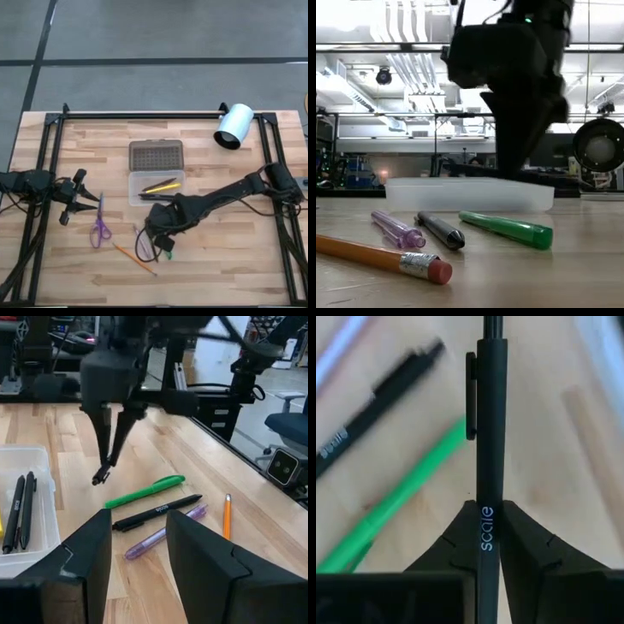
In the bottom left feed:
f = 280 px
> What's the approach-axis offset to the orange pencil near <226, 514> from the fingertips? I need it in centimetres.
21.1 cm.
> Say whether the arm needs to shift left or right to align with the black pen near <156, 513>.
Right.
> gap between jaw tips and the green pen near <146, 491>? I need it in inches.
11.3 in.
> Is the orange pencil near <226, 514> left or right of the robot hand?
Right.
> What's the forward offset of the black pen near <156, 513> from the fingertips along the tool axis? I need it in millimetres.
218 mm.
